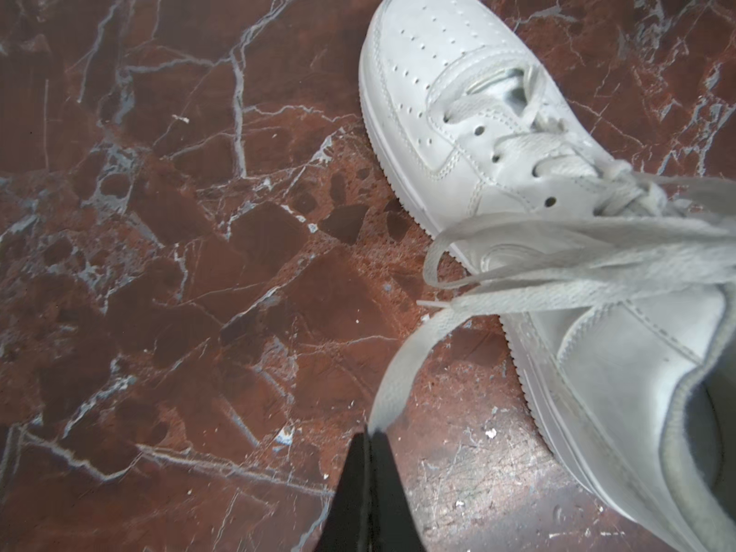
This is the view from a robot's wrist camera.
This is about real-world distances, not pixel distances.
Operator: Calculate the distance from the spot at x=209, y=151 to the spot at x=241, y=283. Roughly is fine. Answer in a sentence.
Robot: The spot at x=241, y=283 lies at a distance from the spot at x=209, y=151 of about 9 centimeters.
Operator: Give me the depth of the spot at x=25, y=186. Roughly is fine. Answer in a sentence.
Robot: The z-distance from the camera to the spot at x=25, y=186 is 21 centimeters.
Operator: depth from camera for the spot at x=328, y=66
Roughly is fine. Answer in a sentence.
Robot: The photo places the spot at x=328, y=66 at a depth of 21 centimeters.
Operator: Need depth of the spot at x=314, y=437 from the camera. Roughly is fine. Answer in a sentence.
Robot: The depth of the spot at x=314, y=437 is 19 centimeters.
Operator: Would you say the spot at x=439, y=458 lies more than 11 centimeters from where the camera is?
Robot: Yes.
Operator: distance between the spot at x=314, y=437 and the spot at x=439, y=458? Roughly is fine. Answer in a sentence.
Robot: The real-world distance between the spot at x=314, y=437 and the spot at x=439, y=458 is approximately 8 centimeters.
